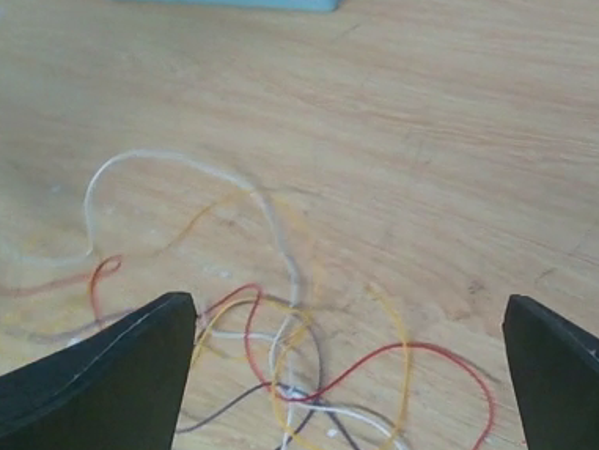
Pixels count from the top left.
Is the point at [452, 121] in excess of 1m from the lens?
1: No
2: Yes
1

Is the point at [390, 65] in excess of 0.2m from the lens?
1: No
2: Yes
2

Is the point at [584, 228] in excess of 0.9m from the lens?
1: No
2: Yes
1

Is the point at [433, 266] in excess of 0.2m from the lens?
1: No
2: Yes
2

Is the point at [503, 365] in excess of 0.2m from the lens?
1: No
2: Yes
2

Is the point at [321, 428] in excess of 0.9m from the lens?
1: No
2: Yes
1

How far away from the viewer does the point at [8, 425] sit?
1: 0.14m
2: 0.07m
2

